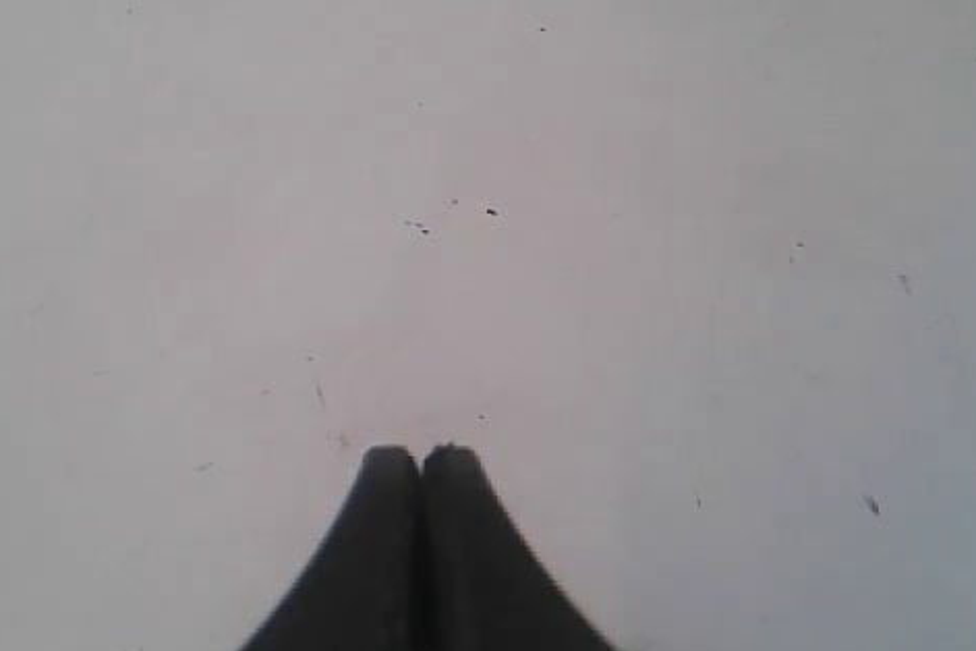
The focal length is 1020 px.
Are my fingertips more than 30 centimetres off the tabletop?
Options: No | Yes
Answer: No
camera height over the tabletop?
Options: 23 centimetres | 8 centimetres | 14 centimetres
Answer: 23 centimetres
